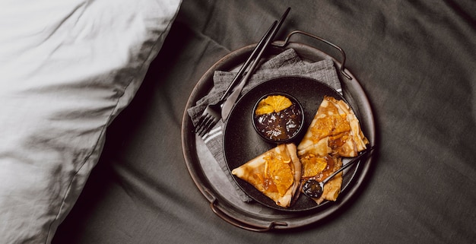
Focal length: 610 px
Find the distance between the black ceramic plate and the camera. Report lengths in cm.
Answer:
93.7 cm
Could you estimate how far the gray linen napkin is from the camera (cm)?
Answer:
95.4 cm
please estimate depth for the round metal tray
Report lengths in cm.
Answer:
94.8 cm
